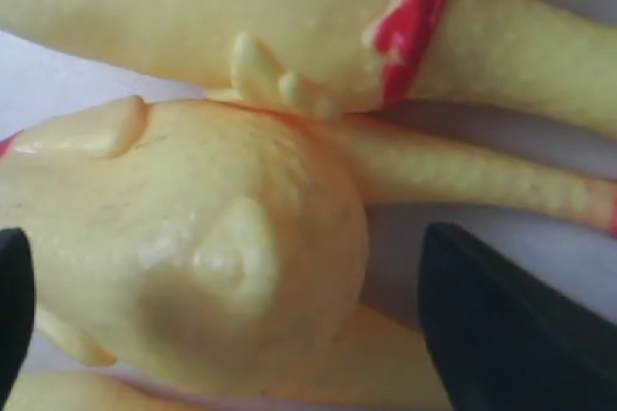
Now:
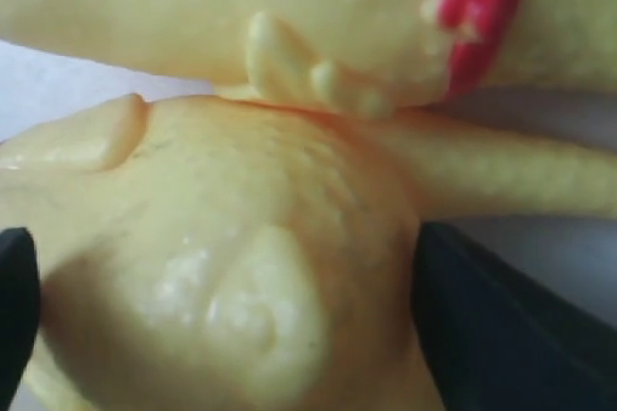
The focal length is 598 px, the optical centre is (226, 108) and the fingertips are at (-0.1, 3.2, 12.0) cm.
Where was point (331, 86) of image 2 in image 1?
[294, 93]
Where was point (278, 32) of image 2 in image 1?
[255, 48]
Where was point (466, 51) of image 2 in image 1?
[394, 70]
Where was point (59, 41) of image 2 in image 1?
[82, 47]
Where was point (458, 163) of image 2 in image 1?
[393, 159]
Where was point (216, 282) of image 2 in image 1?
[201, 236]
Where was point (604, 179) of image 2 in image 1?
[503, 175]
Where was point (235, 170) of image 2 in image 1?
[219, 156]
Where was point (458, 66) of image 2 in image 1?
[388, 81]
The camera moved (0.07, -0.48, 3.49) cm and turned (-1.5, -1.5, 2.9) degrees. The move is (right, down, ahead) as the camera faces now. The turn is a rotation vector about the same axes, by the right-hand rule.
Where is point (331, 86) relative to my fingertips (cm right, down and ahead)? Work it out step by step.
In image 1: (294, 93)
Lens distortion: small
Without the rotation = (294, 93) rotated by (1.5, 1.5, -2.9) degrees = (309, 73)
Parallax in x = 309 − 331 = -22 px
Pixels from centre = 309 − 226 = 83 px
Depth = (focal length × move right − pixels from centre × move ahead) ÷ parallax = (598 × 0.07 − 83 × 3.49) ÷ (-22) = (41.86 − 289.67) ÷ (-22) = -247.81 ÷ (-22) = 11.3 cm
Right of the camera = (x − centre x) × depth ÷ focal length = (331 − 226) × 11.3 ÷ 598 = 2.0 cm
Down from the camera = (y − centre y) × depth ÷ focal length = (86 − 108) × 11.3 ÷ 598 = -0.4 cm
From the fingertips = (right, down, depth) − fingertips = (2.0, -0.4, 11.3) − (-0.1, 3.2, 12.0) = (2.1, -3.6, -0.7) cm
Is that point where the fingertips would close? no
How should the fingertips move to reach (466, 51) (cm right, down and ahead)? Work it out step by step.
In image 1: (394, 70)
Lens distortion: small
Without the rotation = (394, 70) rotated by (1.5, 1.5, -2.9) degrees = (409, 45)
Parallax in x = 409 − 466 = -57 px
Pixels from centre = 409 − 226 = 183 px
Depth = (focal length × move right − pixels from centre × move ahead) ÷ parallax = (598 × 0.07 − 183 × 3.49) ÷ (-57) = (41.86 − 638.67) ÷ (-57) = -596.81 ÷ (-57) = 10.5 cm
Right of the camera = (x − centre x) × depth ÷ focal length = (466 − 226) × 10.5 ÷ 598 = 4.2 cm
Down from the camera = (y − centre y) × depth ÷ focal length = (51 − 108) × 10.5 ÷ 598 = -1.0 cm
From the fingertips = (right, down, depth) − fingertips = (4.2, -1.0, 10.5) − (-0.1, 3.2, 12.0) = (4.3, -4.2, -1.5) cm
Is that point where the fingertips would close? no
